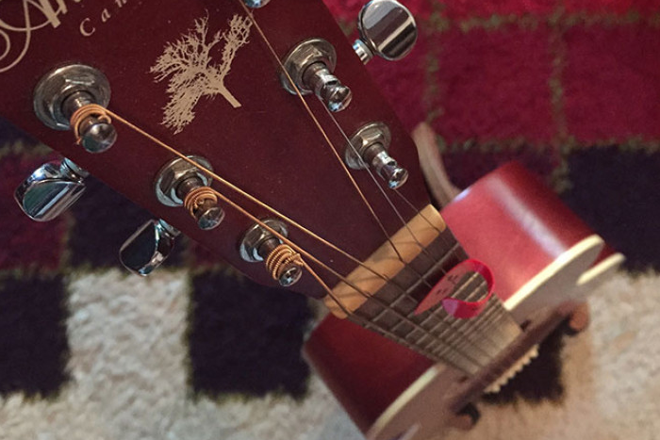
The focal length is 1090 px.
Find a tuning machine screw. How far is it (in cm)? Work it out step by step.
Position in the image: (76, 105)
Edges: (49, 73), (111, 145)
Apparent size = sqrt((111 - 49)^2 + (145 - 73)^2) = 95 px
True size ≈ 2.3 cm
Distance from the camera = focal length * true size / apparent size = 1090 * 2.3 / 95 = 26.4 cm
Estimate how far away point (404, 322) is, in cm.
37.2
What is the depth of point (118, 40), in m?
0.26
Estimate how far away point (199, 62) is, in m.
0.28
